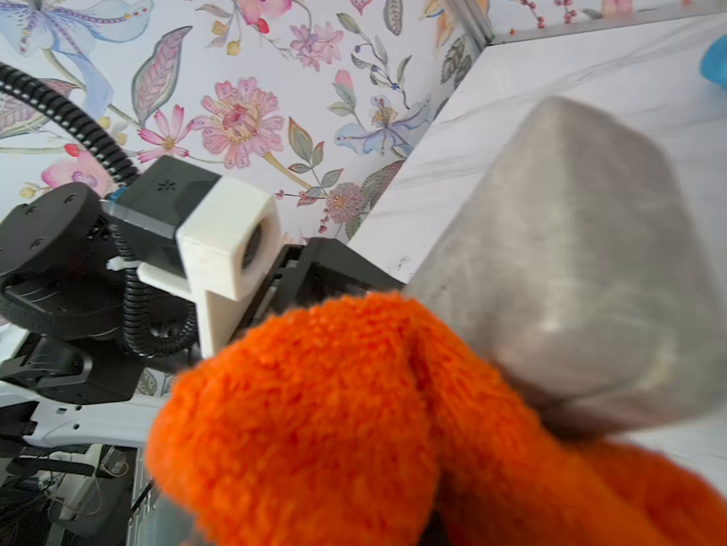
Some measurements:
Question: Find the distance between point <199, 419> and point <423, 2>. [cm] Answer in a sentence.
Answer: I'd say 83.4 cm.

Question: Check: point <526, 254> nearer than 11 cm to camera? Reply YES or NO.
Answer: YES

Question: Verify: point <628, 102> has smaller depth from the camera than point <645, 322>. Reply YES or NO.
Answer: NO

